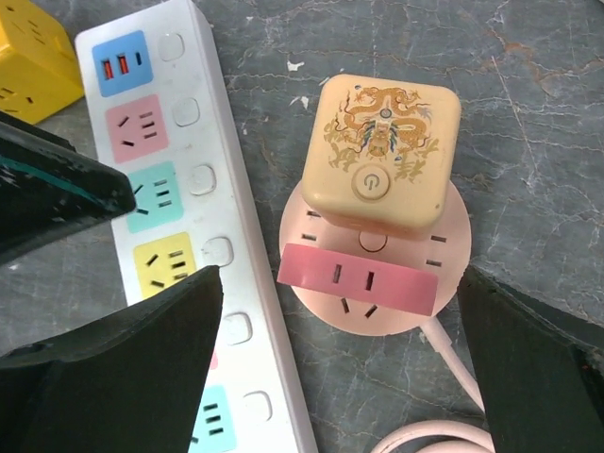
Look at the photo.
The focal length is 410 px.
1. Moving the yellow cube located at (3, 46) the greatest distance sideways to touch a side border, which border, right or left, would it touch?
Right
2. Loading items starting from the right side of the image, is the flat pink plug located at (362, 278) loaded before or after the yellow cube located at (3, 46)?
Before
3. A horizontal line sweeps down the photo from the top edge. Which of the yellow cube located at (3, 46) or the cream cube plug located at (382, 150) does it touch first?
The yellow cube
